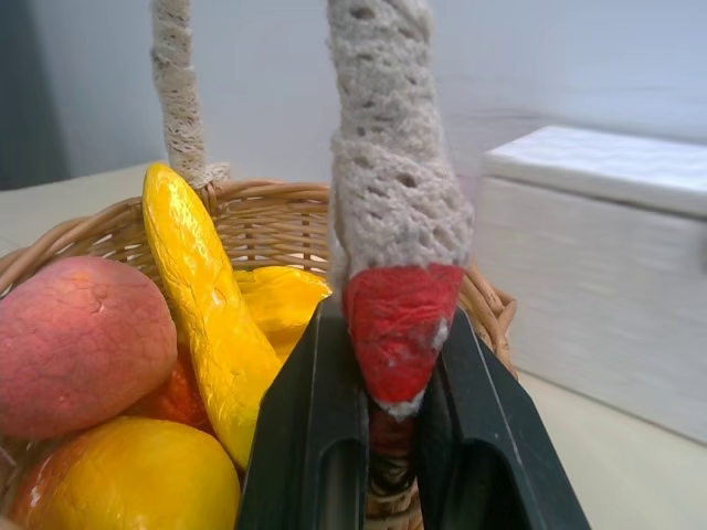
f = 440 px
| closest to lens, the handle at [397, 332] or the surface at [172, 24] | the handle at [397, 332] |
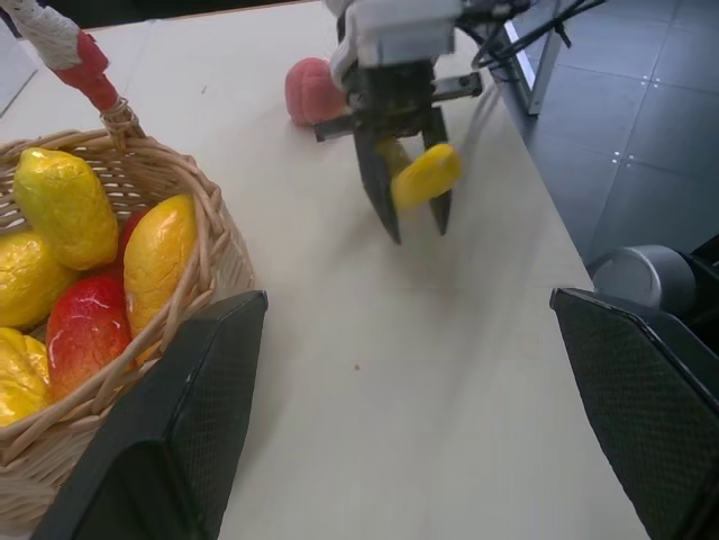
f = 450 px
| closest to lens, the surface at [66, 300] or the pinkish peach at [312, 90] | the surface at [66, 300] |
